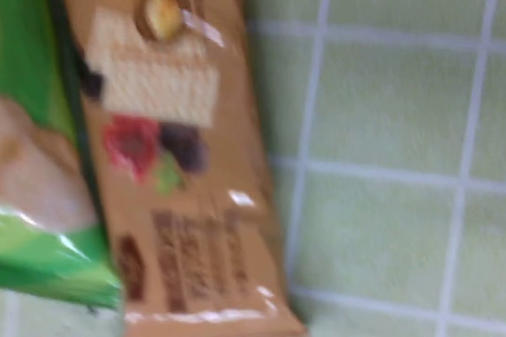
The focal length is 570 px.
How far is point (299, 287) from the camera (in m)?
0.187
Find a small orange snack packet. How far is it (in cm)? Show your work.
Location: (169, 101)
Edges: (99, 181), (264, 156)
Size in the image = √((264 - 99)² + (181 - 156)²) = 167 px
Physical size ≈ 5.3 cm
Depth = focal length × physical size / size in the image = 570 × 5.3 / 167 = 18.1 cm
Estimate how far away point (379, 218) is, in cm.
18.2
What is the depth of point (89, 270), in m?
0.180
